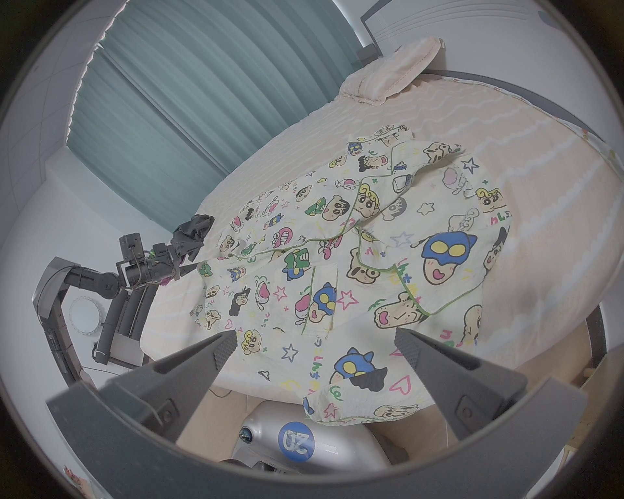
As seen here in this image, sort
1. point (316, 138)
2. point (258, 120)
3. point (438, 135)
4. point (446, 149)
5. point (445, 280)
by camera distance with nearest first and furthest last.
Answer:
point (445, 280) → point (446, 149) → point (438, 135) → point (316, 138) → point (258, 120)

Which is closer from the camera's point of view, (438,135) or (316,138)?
(438,135)

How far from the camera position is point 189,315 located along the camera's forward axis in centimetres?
40.5

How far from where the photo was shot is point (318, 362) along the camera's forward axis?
16.4cm

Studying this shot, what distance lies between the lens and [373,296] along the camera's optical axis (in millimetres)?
166

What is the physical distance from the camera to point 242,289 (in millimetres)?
305

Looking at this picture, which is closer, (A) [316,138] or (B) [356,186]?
(B) [356,186]

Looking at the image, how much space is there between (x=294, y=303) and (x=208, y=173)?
1964 millimetres

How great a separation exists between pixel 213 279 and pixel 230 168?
162.9 cm

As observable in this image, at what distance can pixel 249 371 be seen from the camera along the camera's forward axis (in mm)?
208

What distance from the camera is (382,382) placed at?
124 millimetres

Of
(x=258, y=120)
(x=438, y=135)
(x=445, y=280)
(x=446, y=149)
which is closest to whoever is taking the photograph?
(x=445, y=280)

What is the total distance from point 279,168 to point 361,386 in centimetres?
66.8

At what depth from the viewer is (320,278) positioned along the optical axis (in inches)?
8.72

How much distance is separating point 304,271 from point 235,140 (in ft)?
5.65

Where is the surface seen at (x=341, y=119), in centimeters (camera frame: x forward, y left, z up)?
(55.8, -11.7, 51.5)

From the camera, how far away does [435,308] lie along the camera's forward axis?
4.89 inches

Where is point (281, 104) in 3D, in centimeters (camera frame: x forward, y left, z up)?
(116.3, 25.7, 125.2)

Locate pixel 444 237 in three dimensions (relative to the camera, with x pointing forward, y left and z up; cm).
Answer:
(12.4, -11.6, 1.1)

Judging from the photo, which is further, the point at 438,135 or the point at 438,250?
the point at 438,135

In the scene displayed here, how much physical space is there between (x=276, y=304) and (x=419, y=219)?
0.23 metres

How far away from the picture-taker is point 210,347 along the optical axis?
0.07m

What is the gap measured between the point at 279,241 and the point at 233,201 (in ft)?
1.73
